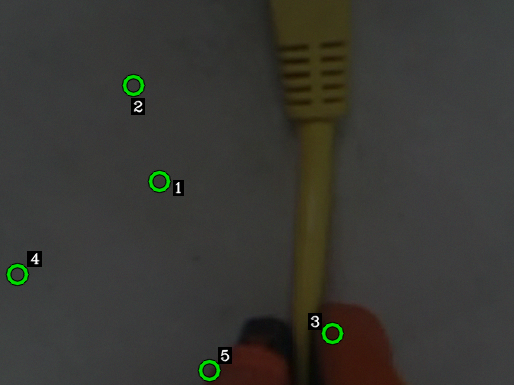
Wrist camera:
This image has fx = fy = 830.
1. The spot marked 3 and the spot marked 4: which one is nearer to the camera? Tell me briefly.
Looks like the spot marked 3.
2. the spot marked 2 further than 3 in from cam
yep
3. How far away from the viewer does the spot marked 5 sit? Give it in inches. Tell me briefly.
That's 5 in.
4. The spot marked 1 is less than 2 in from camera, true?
nope
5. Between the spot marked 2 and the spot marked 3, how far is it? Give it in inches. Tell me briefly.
Just about 2 in.
